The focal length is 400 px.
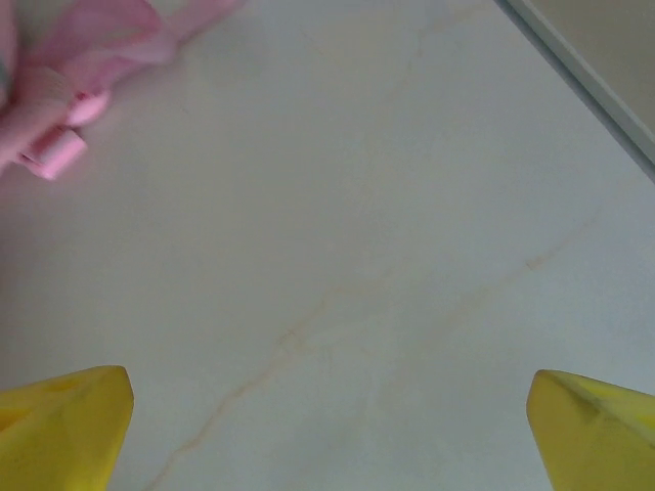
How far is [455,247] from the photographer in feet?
0.615

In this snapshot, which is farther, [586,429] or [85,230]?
[85,230]

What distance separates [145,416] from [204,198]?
0.319ft

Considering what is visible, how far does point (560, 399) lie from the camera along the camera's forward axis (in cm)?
8.3

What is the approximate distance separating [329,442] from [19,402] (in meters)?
0.103

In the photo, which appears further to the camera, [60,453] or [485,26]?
[485,26]

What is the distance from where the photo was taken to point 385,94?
0.767 ft

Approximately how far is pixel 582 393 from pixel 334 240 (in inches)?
4.77

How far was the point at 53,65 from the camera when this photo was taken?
20.0cm

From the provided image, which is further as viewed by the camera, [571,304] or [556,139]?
[556,139]

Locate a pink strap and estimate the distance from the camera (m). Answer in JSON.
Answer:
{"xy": [61, 113], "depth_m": 0.186}

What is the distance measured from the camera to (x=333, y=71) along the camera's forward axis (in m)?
0.241

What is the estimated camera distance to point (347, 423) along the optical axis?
0.491 ft

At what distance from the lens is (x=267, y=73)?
0.776 feet

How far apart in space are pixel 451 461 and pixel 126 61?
0.785 ft

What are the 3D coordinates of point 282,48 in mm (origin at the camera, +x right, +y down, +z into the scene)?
(-26, -122, 249)

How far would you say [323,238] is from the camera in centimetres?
18.6

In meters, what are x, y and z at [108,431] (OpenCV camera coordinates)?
(-0.047, 0.040, 0.086)
